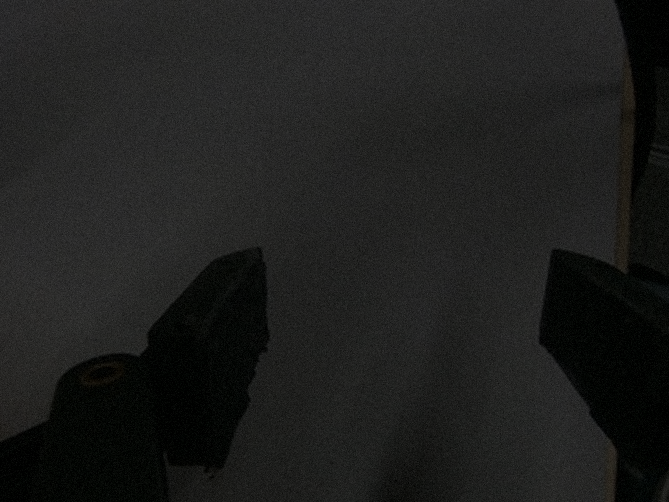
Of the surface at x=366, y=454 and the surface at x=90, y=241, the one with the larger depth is the surface at x=90, y=241.
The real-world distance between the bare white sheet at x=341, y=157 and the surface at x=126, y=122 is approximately 4.6 inches.
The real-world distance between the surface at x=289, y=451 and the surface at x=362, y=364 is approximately 1.4 inches.
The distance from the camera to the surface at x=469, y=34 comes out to 11.5 inches.
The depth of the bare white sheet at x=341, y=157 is 8.7 inches.
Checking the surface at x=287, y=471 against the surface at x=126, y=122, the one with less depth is the surface at x=287, y=471.
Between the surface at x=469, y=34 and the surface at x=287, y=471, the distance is 11.1 inches.
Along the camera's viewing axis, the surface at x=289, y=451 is 5.5 inches out.
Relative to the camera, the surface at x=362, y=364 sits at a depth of 6.1 inches.
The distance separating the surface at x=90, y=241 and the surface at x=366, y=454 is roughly 5.5 inches.
